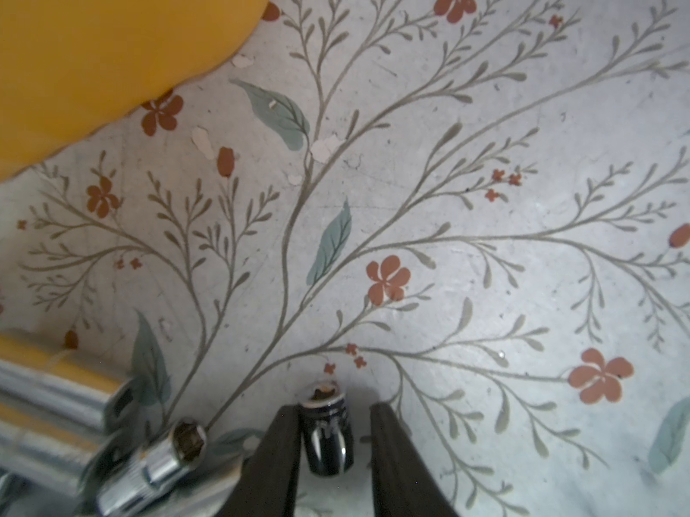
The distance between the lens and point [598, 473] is 9.5 cm.
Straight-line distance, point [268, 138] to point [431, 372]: 9.1 cm.
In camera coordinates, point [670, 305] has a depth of 9.3 cm.
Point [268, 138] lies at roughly 9.7 cm from the camera.
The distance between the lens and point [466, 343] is 9.6 cm.
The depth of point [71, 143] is 9.3 cm.
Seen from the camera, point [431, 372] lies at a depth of 9.7 cm.
